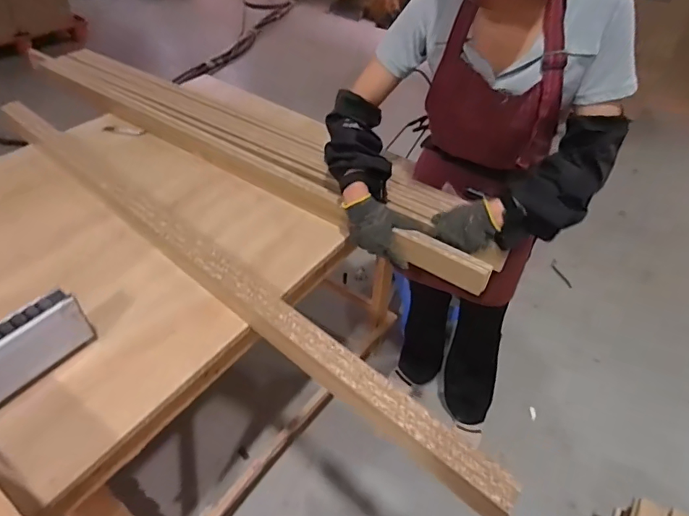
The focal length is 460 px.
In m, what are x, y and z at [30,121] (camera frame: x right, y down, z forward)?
(-0.765, -0.333, 1.118)

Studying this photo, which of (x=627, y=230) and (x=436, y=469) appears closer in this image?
(x=436, y=469)

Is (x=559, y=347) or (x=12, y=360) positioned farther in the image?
(x=559, y=347)

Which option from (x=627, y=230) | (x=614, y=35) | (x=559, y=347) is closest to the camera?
(x=614, y=35)

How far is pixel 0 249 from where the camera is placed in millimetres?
869

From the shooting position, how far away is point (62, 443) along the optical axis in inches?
25.26

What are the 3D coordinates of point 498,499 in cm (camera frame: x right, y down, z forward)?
(18.6, 29.1, 55.3)

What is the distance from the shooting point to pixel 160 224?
0.87m

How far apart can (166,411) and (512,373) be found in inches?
49.09

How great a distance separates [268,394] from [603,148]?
1137 mm

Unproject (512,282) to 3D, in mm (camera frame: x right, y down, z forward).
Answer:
(444, 66, 1215)

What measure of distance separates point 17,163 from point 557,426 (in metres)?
1.65

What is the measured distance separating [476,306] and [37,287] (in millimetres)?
1035

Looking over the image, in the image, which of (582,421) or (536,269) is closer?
(582,421)

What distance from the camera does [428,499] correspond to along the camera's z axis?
1272mm

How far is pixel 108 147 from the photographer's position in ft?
3.66

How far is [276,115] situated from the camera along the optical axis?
125.0 centimetres

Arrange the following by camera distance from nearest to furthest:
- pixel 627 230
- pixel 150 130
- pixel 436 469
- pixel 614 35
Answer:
pixel 436 469, pixel 614 35, pixel 150 130, pixel 627 230

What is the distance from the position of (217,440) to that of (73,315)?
0.83m

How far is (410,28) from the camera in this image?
827 mm

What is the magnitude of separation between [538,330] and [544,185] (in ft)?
3.69

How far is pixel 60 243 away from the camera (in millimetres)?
898

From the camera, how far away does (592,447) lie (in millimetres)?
1371
